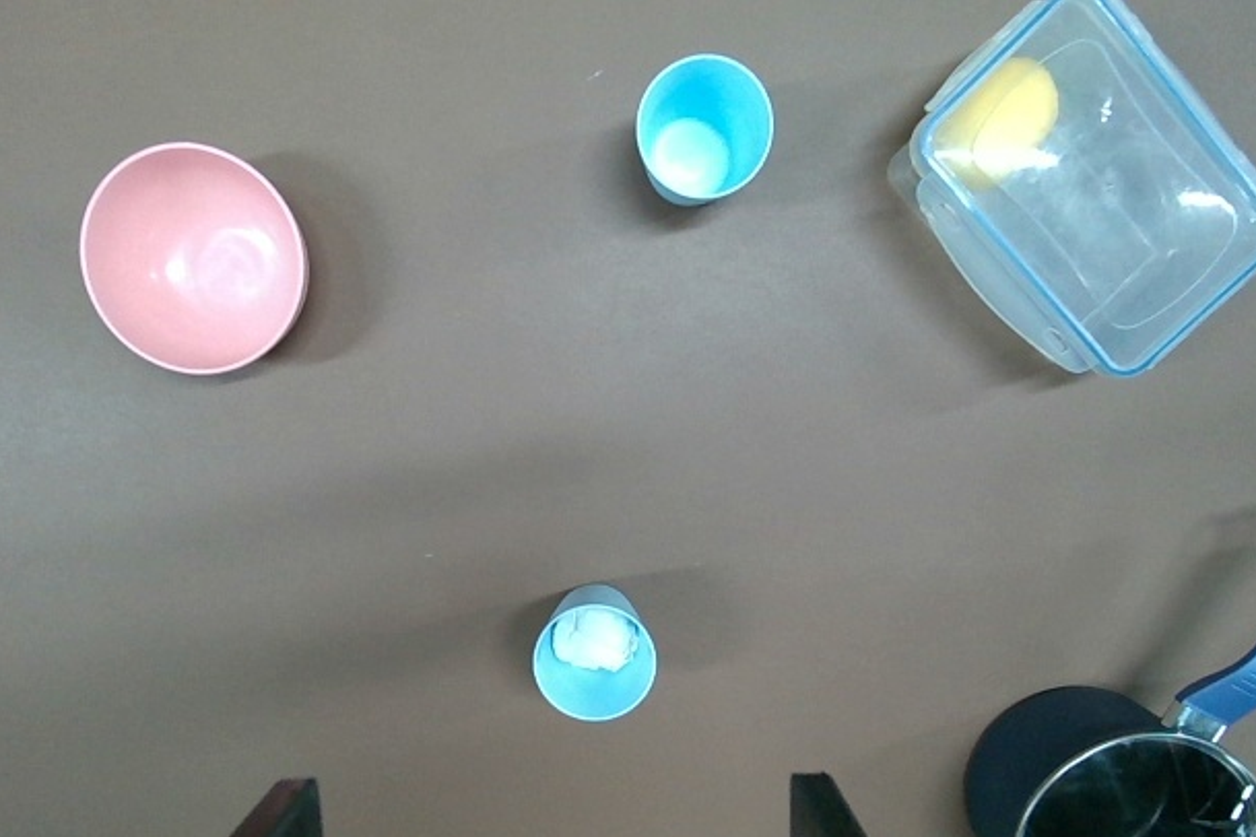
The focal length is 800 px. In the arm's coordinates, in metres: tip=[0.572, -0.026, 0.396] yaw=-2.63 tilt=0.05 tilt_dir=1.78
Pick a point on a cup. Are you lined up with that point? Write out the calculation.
Cup: pixel (595, 652)
Spot straight below the gripper: (599, 487)
Offset right in the picture ≈ -0.004 m
Offset up in the picture ≈ -0.110 m
Picture right, in the arm's axes = (cos(yaw), sin(yaw)) = (cos(-2.63), sin(-2.63)) = (-0.872, -0.490)
Picture up, in the arm's axes = (-sin(yaw), cos(yaw)) = (0.490, -0.872)
Move = offset right · picture right + offset up · picture up = -0.004 · (-0.872, -0.490) + (-0.110) · (0.490, -0.872) = (-0.050, 0.098) m
Goal = tip + move = (0.572, -0.026) + (-0.050, 0.098) = (0.522, 0.072) m
Length of the move = √((-0.050)² + 0.098²) = 0.110 m
Lined up (within 0.02 m)? 0.110 ≥ 0.02, so no
